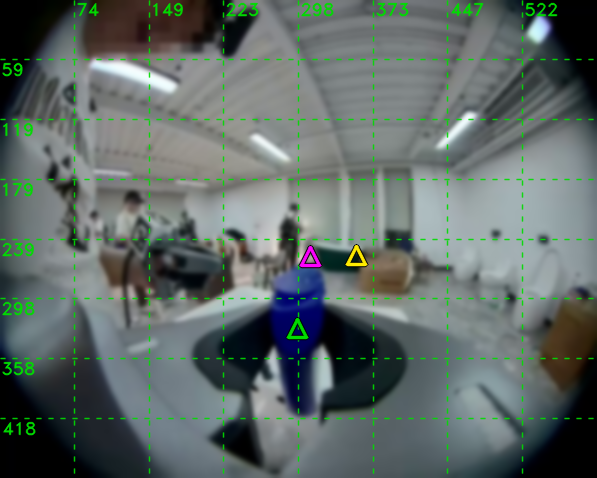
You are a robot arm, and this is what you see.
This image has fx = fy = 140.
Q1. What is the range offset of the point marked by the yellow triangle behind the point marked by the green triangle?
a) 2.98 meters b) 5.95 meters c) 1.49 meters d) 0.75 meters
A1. a

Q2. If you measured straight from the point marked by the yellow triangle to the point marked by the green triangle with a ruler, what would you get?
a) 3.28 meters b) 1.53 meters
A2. a

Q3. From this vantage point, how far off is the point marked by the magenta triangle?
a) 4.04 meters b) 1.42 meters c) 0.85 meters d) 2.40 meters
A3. a

